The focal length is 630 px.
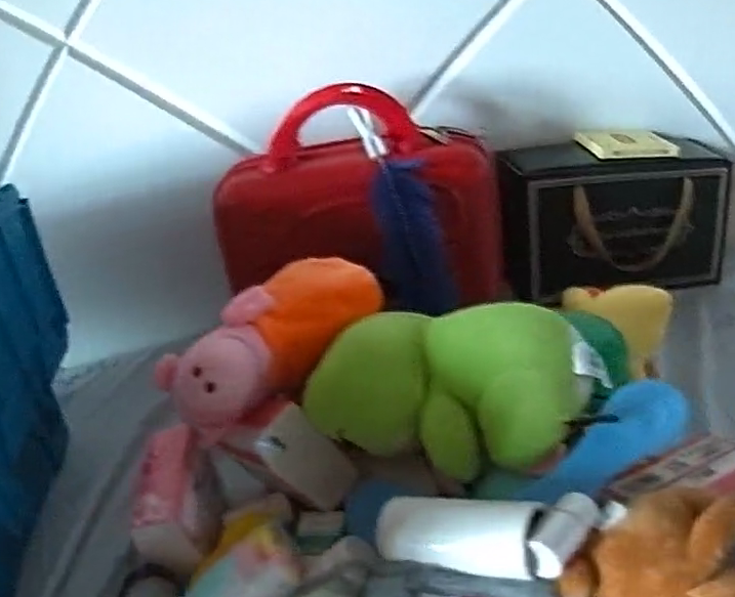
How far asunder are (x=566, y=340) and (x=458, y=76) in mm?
449

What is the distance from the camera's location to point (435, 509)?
1.177 ft

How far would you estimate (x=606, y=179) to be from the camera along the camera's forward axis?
0.68m

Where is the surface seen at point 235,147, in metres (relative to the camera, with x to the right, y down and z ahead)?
(-0.168, -0.191, 0.766)

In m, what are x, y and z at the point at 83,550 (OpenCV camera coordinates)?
(-0.280, 0.221, 0.524)

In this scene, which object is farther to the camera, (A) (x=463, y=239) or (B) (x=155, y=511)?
(A) (x=463, y=239)

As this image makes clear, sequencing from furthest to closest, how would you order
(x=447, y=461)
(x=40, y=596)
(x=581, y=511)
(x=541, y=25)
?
(x=541, y=25), (x=40, y=596), (x=447, y=461), (x=581, y=511)

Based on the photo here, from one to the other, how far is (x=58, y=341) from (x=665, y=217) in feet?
2.32

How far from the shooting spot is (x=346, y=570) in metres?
0.36

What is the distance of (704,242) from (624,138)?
0.551 ft

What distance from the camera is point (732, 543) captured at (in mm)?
293

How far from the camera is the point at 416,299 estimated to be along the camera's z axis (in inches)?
22.50

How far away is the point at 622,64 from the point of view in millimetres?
738

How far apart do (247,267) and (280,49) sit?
0.27 meters

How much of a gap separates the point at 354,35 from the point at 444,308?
370 millimetres

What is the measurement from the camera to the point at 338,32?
711mm

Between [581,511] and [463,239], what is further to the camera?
[463,239]

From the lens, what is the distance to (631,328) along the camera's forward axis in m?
0.55

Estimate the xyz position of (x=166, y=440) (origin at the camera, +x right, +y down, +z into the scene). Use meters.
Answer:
(-0.175, 0.114, 0.514)

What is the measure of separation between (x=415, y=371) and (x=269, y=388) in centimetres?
11.9

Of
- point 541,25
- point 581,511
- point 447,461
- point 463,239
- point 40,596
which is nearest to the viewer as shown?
point 581,511

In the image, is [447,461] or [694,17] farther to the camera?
[694,17]

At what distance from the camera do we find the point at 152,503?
447 mm
